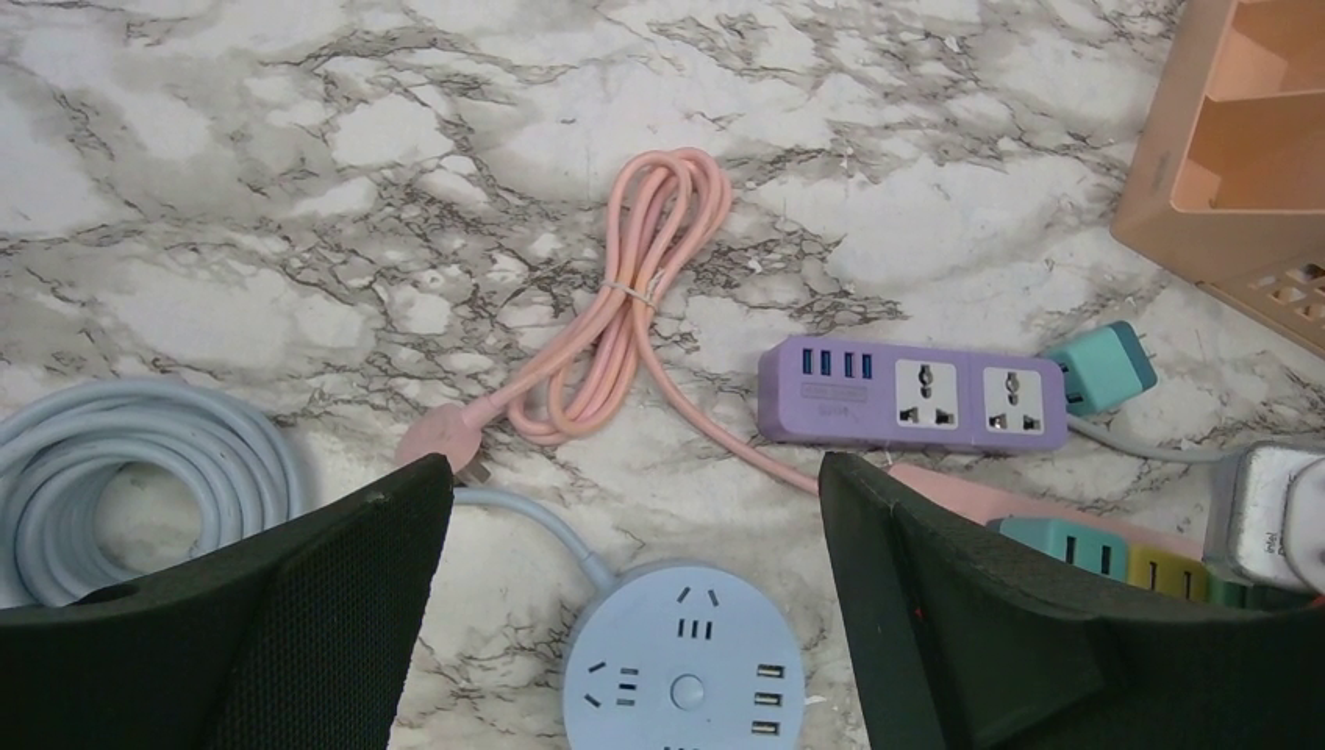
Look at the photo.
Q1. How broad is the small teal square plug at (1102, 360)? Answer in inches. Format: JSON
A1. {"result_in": 1.9}

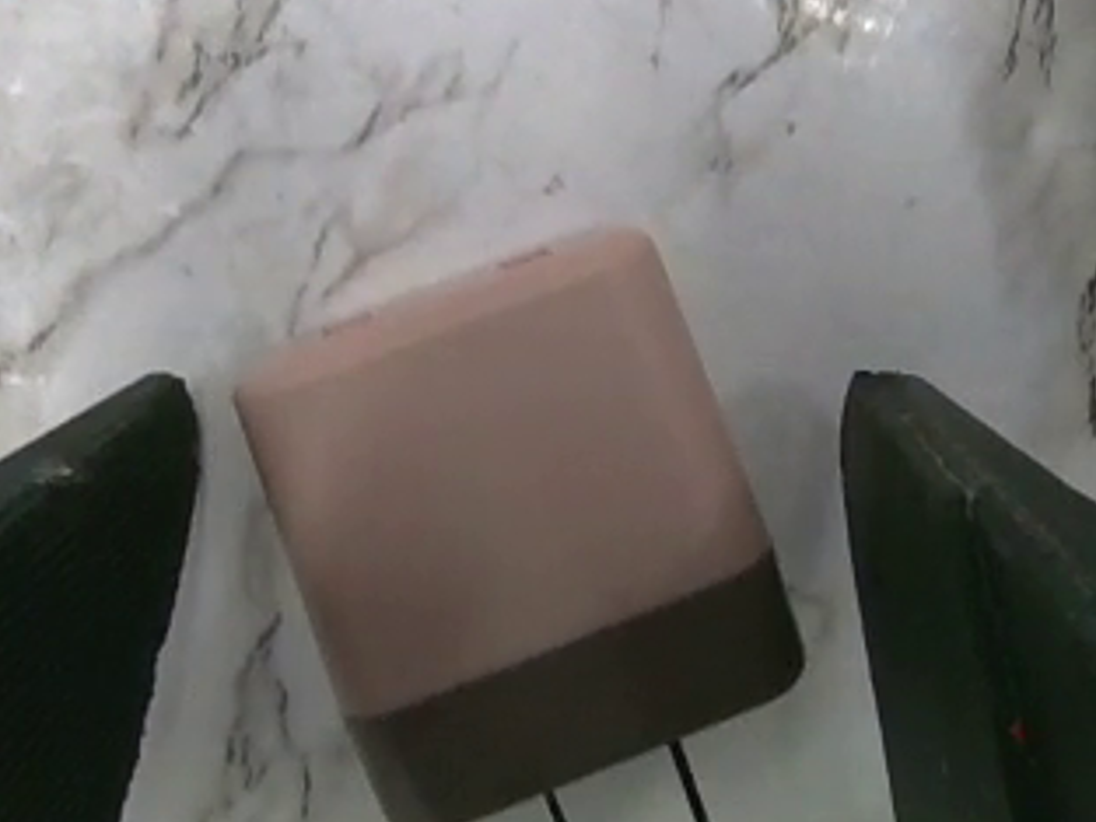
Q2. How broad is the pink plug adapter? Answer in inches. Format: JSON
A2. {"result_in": 1.6}

